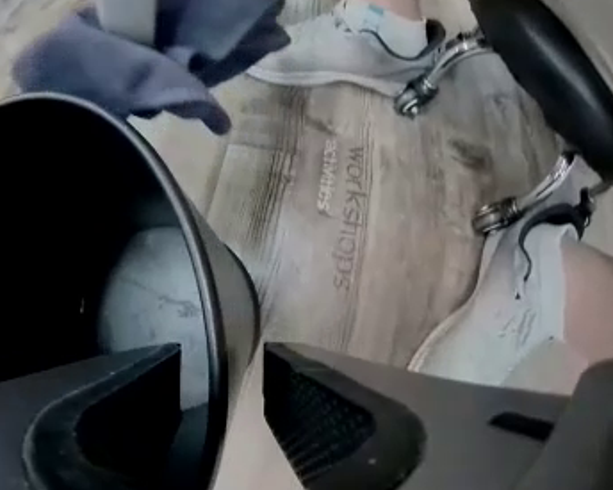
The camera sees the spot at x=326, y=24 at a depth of 30.5 centimetres.
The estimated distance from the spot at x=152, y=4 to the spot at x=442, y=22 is 63.5 centimetres.
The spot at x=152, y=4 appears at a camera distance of 7.7 centimetres.
